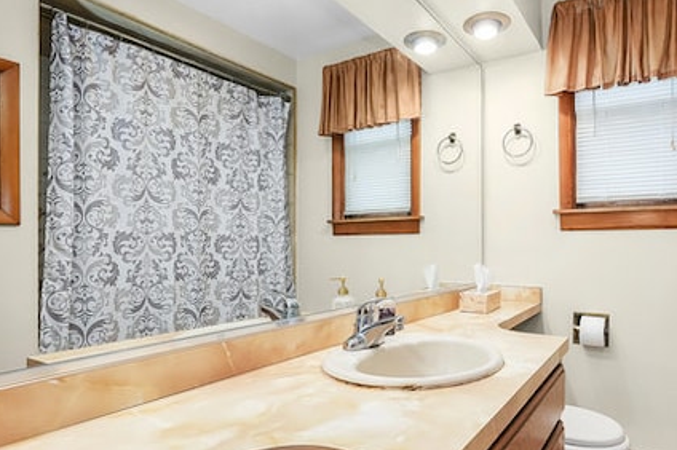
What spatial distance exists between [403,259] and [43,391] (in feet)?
3.85

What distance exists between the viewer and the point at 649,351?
184 centimetres

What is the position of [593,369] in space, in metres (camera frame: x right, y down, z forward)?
(1.22, 0.69, 1.98)

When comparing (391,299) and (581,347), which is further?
(581,347)

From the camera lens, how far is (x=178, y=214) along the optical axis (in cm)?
95

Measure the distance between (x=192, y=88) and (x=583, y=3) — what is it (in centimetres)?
191

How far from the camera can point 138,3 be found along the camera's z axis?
0.94m

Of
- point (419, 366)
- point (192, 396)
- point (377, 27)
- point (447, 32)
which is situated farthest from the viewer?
point (447, 32)

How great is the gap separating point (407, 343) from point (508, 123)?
55.3 inches

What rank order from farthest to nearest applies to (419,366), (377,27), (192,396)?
(377,27), (419,366), (192,396)

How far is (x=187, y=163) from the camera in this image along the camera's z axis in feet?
3.23

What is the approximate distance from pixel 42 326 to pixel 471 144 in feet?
6.07

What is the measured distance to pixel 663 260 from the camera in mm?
1818

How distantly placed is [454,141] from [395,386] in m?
1.37

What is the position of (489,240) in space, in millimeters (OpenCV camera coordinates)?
(784, 81, 2252)

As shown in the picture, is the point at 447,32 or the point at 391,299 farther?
the point at 447,32

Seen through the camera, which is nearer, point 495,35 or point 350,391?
point 350,391

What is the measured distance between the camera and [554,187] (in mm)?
2106

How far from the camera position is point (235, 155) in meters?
1.08

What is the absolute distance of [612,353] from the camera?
6.34 feet

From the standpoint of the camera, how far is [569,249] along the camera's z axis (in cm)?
205

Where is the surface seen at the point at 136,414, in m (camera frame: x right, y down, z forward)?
(-0.36, 0.35, 0.86)

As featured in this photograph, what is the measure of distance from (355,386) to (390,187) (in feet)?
2.76
